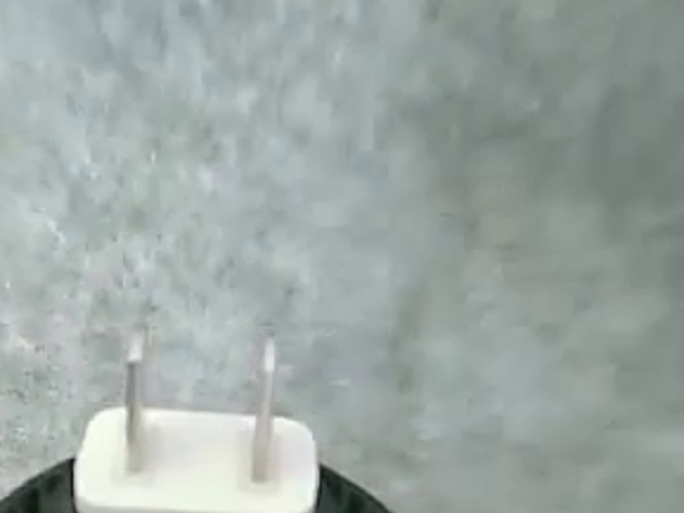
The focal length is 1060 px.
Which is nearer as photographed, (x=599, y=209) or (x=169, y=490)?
(x=169, y=490)

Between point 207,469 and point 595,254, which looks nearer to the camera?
point 207,469

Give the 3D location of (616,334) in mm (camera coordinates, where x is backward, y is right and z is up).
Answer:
(-228, 57, -17)

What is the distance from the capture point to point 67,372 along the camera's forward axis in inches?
8.47

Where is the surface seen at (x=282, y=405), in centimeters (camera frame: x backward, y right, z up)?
(-22.2, -1.2, -3.1)

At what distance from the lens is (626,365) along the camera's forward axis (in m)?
0.229

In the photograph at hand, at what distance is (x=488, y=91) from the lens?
0.710ft

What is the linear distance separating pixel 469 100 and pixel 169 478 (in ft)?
0.403

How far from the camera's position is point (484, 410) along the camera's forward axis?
227mm

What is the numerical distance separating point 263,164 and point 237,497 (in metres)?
0.108

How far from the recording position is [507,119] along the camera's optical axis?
0.218 meters

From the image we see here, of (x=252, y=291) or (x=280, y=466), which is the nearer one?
(x=280, y=466)

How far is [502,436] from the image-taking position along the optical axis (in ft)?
0.750

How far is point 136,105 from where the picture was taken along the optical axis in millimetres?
208

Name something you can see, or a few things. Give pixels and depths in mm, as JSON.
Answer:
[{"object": "white two-prong plug", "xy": [195, 481], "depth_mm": 116}]

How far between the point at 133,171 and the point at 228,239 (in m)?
0.023

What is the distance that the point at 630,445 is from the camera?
0.232m

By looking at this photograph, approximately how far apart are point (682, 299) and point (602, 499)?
0.152 ft
